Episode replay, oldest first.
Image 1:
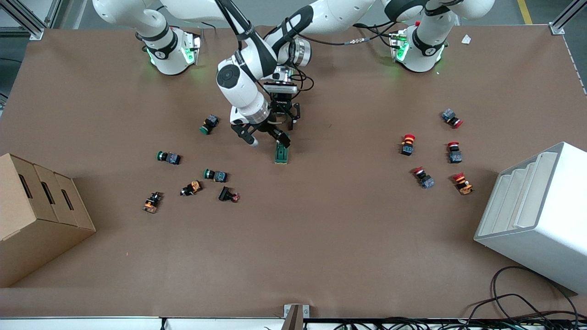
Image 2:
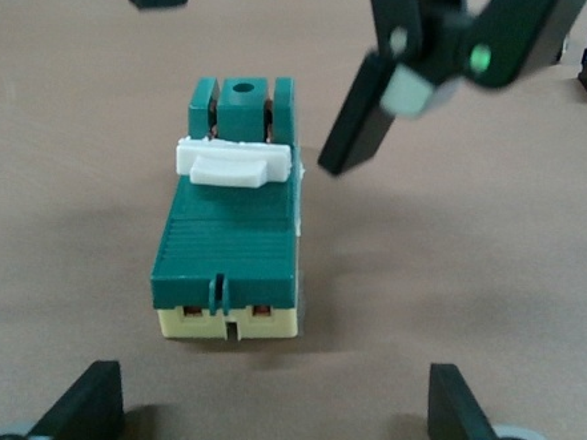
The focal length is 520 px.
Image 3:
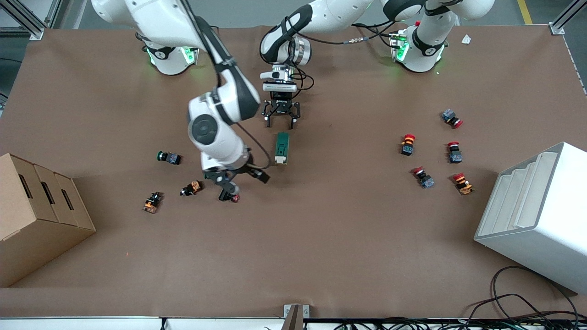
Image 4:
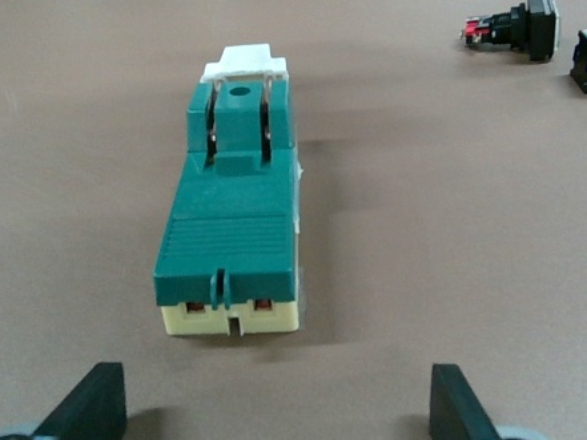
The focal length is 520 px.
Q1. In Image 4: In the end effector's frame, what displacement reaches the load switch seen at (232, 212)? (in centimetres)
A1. left by 1.6; up by 5.7; forward by 1.9

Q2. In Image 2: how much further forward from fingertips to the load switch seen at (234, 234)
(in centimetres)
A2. 0.7

